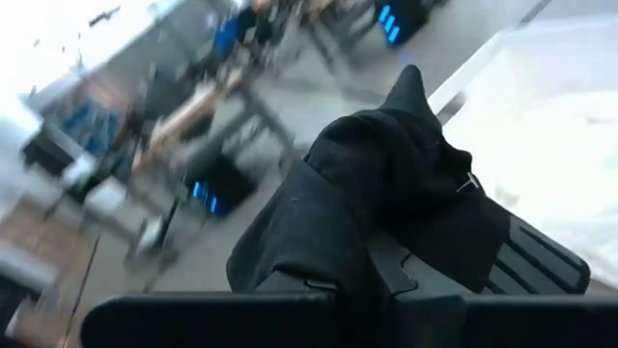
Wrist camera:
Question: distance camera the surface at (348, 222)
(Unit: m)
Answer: Estimated at 0.086 m.

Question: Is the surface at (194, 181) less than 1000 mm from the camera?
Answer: Nope.

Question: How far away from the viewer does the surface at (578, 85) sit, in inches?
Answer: I'd estimate 17.0 in.

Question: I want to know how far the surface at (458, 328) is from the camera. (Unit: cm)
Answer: The camera is 3.7 cm from the surface at (458, 328).

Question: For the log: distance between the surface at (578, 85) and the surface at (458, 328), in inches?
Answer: Roughly 21.7 in in a straight line.

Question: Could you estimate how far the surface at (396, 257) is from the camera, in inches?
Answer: Looks like 2.8 in.

